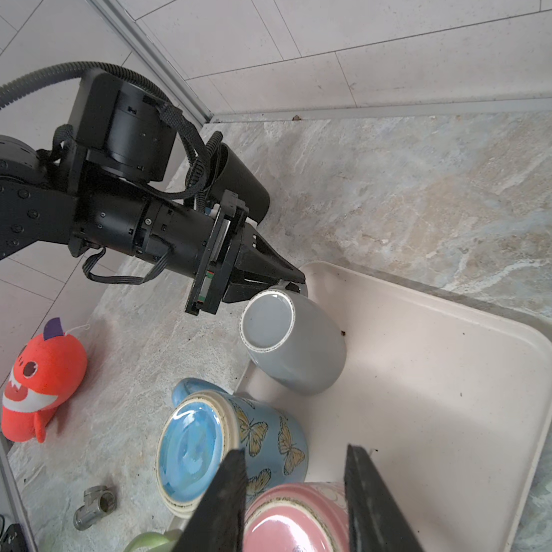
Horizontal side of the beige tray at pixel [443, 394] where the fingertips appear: left
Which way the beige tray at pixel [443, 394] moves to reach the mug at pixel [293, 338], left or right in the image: left.
